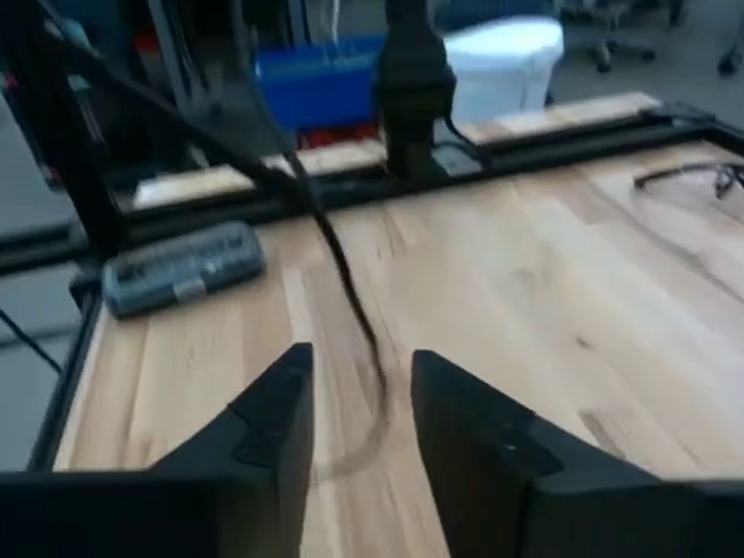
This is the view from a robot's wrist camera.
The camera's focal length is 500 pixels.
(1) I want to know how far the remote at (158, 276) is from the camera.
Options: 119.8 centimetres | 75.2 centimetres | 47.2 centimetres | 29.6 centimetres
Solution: 47.2 centimetres
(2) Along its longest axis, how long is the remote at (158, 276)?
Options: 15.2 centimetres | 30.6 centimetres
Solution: 15.2 centimetres
